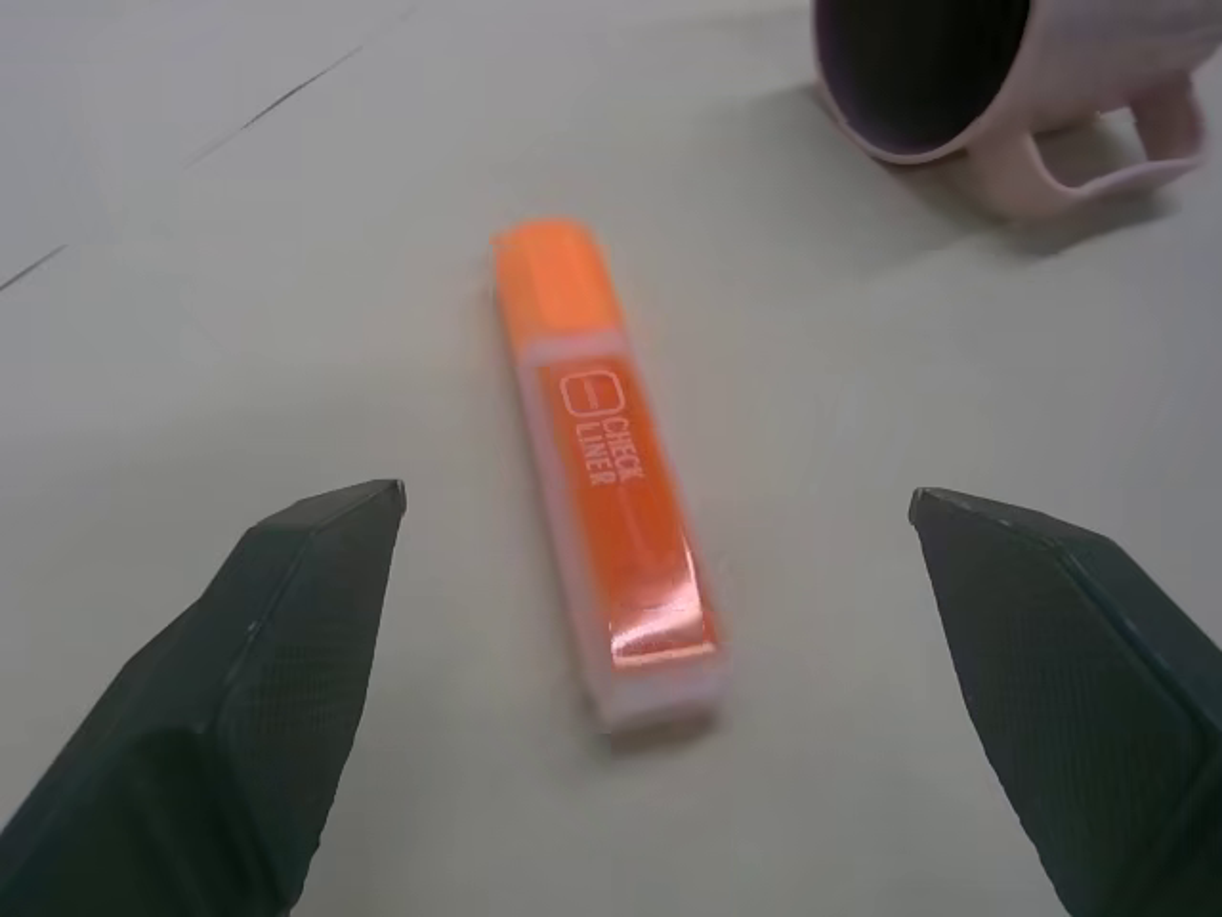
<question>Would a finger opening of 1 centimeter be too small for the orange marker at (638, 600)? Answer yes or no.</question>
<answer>Yes</answer>
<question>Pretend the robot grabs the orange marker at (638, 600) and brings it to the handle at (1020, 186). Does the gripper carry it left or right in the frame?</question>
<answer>Right</answer>
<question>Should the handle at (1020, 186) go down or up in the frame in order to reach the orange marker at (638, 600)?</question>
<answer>Down</answer>
